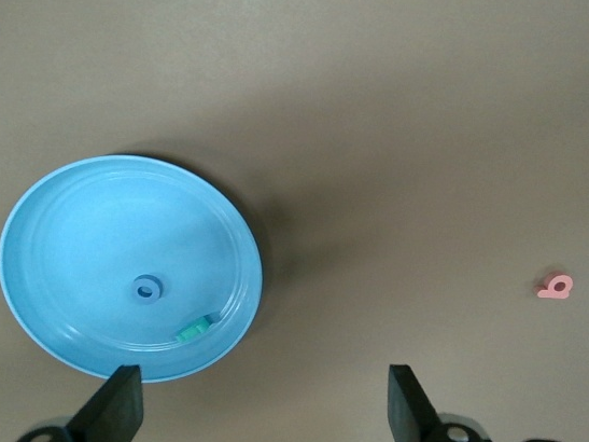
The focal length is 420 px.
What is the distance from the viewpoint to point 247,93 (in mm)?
309

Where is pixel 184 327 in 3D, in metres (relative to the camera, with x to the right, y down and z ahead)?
(-0.096, 0.092, 0.363)

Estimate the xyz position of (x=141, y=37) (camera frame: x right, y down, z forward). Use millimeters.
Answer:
(-107, -129, 289)

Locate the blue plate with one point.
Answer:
(74,222)

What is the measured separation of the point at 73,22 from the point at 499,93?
319 millimetres

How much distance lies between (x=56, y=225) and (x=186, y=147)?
0.392 feet

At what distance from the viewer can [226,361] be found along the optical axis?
15.22 inches

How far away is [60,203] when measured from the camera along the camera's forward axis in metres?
0.32

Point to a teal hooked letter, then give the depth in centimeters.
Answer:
(196,329), 35.7 centimeters

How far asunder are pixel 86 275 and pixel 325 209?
0.20 metres

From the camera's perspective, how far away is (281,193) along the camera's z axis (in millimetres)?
338

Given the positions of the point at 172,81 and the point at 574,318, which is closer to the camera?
the point at 172,81

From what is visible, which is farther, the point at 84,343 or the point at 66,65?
the point at 84,343

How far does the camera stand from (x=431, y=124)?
1.086 ft

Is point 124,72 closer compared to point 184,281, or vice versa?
point 124,72

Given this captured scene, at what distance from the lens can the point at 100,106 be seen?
0.30 m

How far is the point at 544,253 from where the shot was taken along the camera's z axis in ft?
1.26

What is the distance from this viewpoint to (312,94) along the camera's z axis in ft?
1.03

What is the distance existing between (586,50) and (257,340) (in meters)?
0.36
